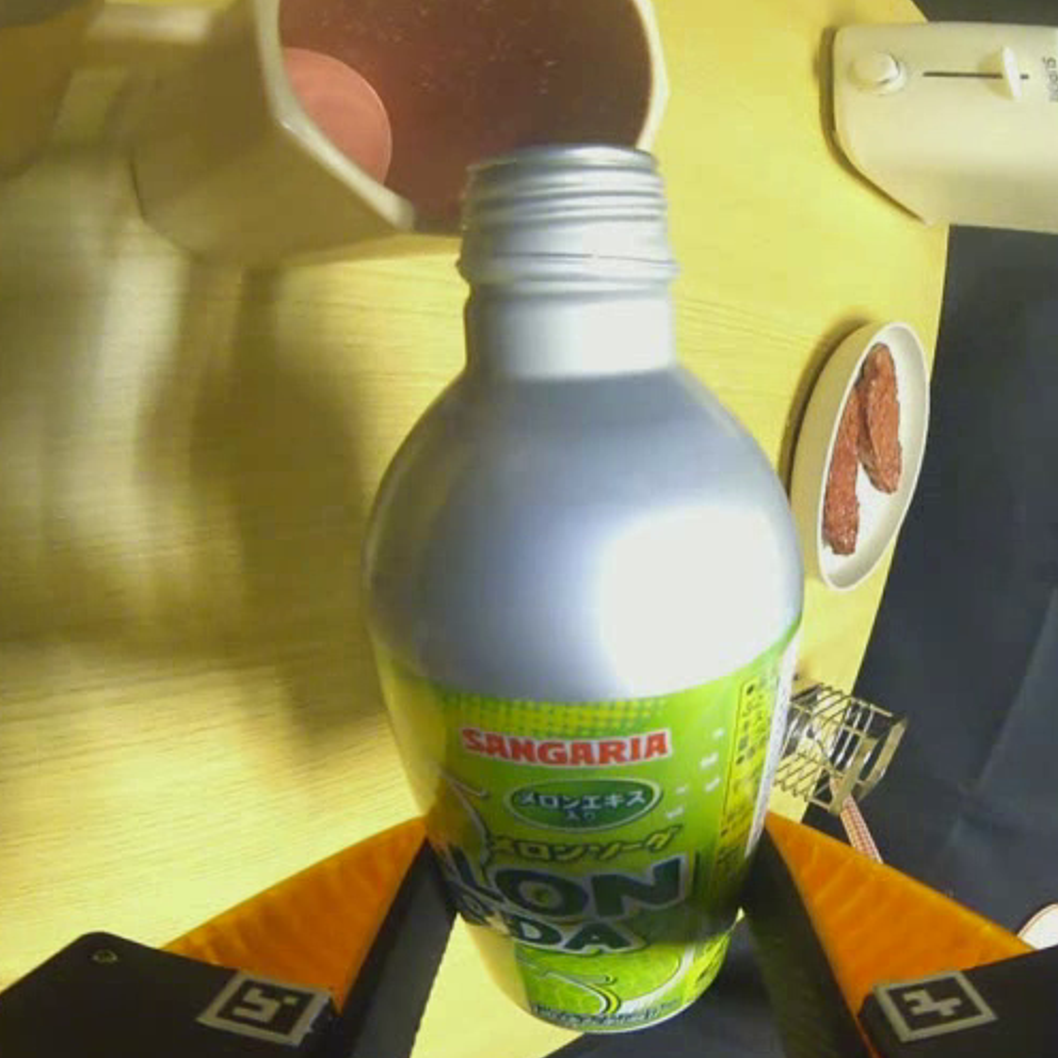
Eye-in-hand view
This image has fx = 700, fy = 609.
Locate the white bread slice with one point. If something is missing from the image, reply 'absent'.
absent
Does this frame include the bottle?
yes
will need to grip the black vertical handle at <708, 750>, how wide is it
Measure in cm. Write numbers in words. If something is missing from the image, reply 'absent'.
absent
